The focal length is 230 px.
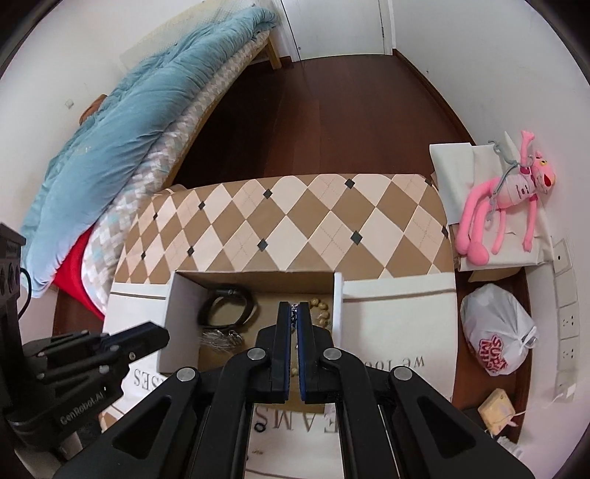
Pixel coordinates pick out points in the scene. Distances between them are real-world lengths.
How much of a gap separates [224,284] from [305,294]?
0.299ft

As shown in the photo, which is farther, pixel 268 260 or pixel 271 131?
pixel 271 131

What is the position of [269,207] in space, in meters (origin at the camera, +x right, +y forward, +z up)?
(-0.033, 0.320, 0.061)

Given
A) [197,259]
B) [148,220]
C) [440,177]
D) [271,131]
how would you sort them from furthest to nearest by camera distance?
[271,131] > [440,177] > [148,220] > [197,259]

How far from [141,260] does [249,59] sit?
1.248 m

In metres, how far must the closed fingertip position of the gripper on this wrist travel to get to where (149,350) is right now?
0.112

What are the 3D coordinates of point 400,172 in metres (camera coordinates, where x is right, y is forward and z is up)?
(0.443, 0.824, 0.324)

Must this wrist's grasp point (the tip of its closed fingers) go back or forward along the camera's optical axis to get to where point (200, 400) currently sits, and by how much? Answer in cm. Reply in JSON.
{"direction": "back", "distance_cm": 7.5}

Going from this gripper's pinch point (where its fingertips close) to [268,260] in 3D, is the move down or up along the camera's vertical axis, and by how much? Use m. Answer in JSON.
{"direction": "up", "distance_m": 0.024}

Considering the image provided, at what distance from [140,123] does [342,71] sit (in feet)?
5.108

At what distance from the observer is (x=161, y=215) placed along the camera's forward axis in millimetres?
383

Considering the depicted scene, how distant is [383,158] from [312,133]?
1.243 feet

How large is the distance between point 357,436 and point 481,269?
0.638 metres

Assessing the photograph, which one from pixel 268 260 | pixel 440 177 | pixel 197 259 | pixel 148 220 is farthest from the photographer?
pixel 440 177

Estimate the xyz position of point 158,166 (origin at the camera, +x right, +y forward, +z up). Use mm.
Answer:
(-356, 497, 223)

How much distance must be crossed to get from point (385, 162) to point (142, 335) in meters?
0.985

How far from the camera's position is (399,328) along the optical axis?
21.5 cm

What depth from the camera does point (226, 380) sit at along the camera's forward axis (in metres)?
0.060

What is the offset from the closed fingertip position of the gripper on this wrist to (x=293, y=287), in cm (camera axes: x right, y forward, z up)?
(0.0, 10.7, -0.2)

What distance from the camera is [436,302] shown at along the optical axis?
213 mm

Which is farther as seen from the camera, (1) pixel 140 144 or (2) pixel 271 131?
(2) pixel 271 131

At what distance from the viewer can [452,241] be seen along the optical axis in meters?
0.514

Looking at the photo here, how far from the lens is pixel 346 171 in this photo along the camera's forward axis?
881 millimetres

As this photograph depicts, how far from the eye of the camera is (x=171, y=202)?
15.25 inches

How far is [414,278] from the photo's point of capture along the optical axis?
0.760ft

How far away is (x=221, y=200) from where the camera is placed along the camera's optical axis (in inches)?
13.84

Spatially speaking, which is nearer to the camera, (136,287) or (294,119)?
(136,287)
